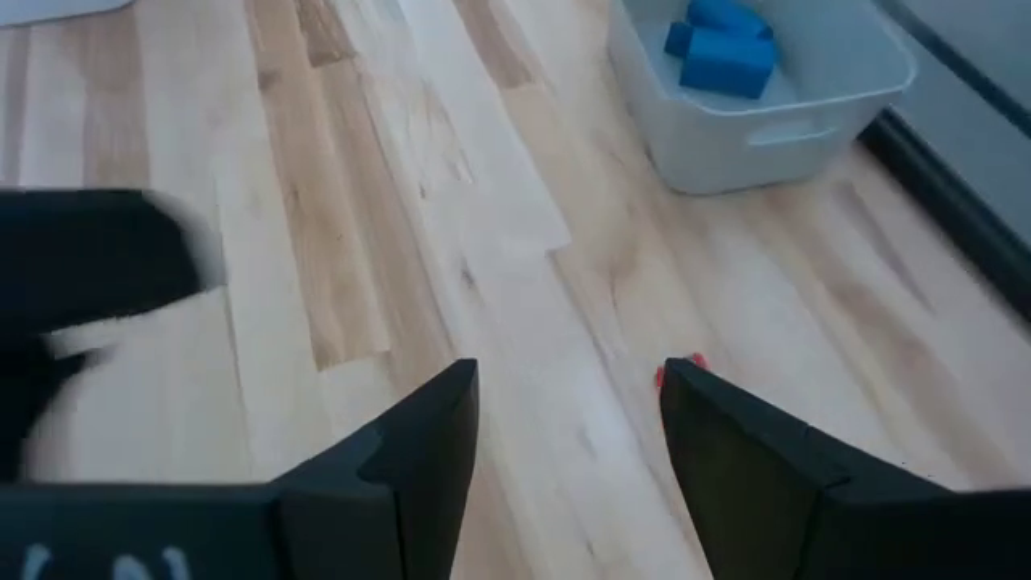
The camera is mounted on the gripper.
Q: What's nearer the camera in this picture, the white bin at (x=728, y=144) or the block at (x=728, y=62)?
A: white bin
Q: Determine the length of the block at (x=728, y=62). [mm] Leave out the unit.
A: 61
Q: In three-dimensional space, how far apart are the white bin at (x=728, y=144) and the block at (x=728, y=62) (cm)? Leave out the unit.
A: 10.5
